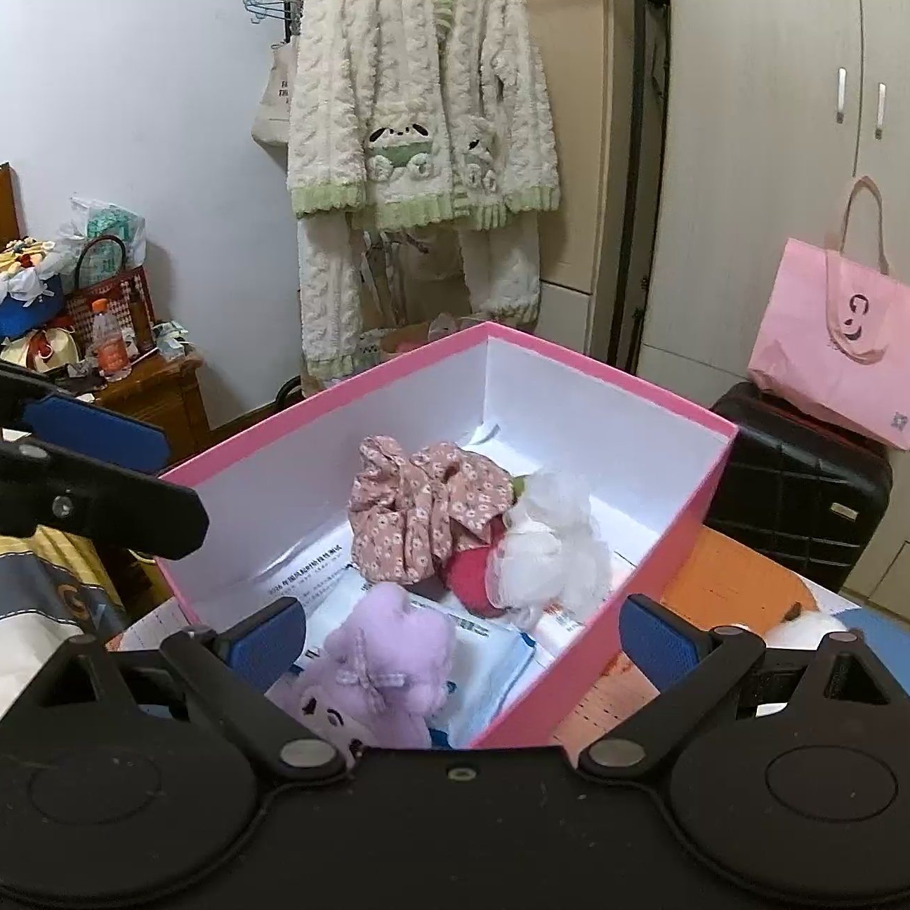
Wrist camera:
Q1. Would cropping away the right half of the photo leave the part of the pink box at 610,377 in it?
A1. no

Q2. Suppose a sheet of paper hides the photo's left half. Would most of the pink box at 610,377 be hidden?
A2. no

Q3. If the purple plush at 392,658 were pushed toward the right edge of the photo, would it get horizontally farther from the white plush at 807,626?
A3. no

Q4. To bring the black suitcase at 800,482 to the middle of the view, should the viewport pan left or right?
A4. right

